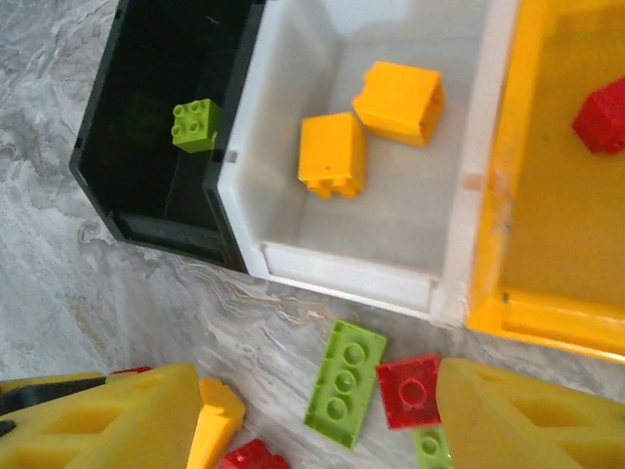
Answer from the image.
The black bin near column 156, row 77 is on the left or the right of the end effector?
Left.

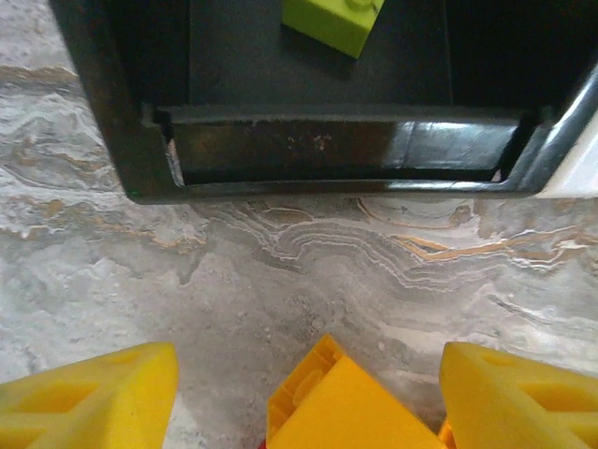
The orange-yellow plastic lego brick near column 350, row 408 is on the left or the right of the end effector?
Right.

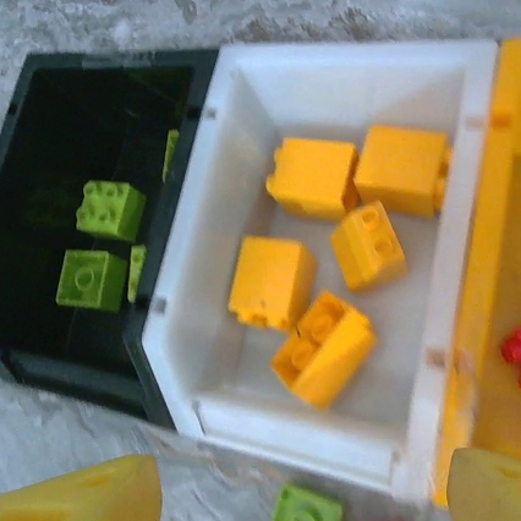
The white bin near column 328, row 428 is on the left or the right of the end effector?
Right.

